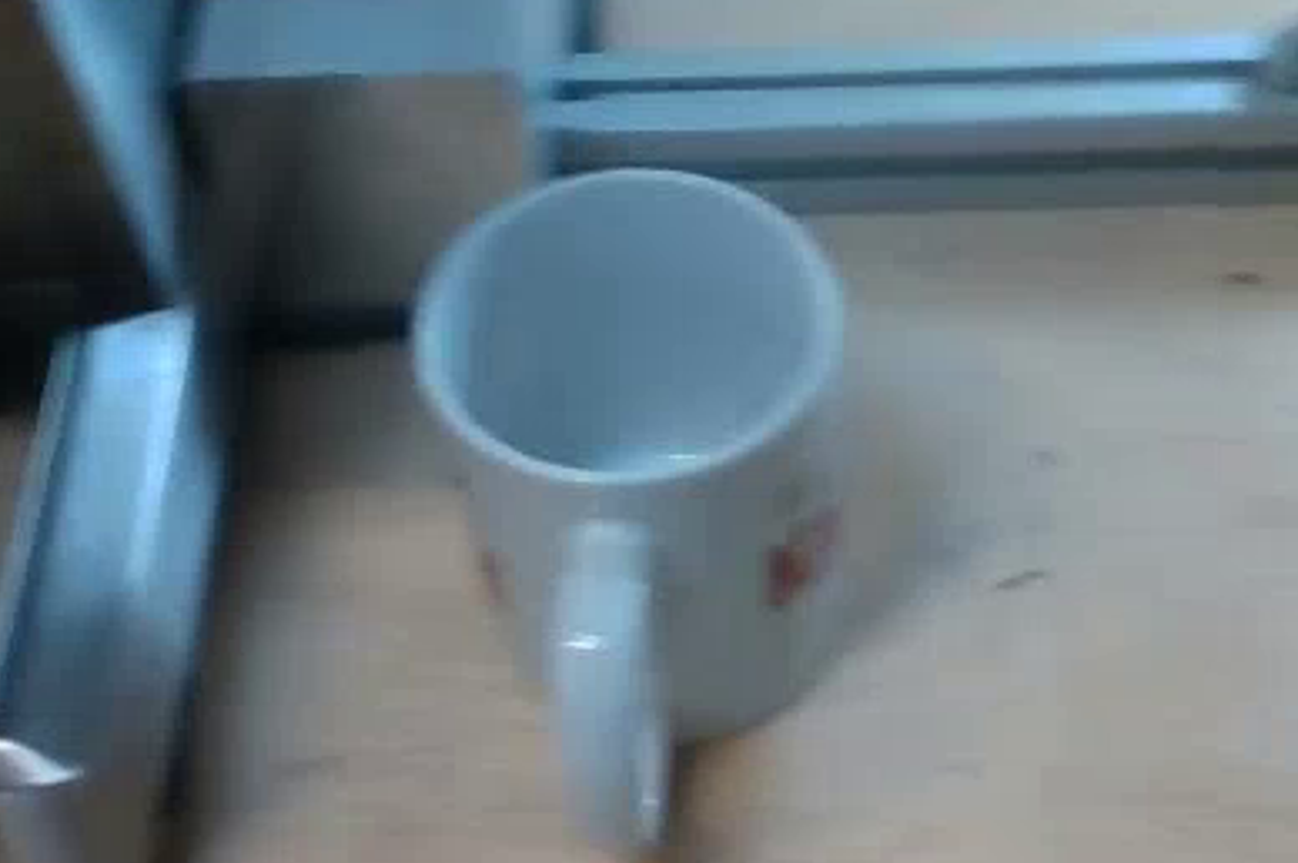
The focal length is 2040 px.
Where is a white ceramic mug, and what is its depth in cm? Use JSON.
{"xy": [630, 332], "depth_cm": 43.8}
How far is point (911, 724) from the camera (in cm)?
44.3
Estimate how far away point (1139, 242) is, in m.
0.514
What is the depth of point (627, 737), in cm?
37.5
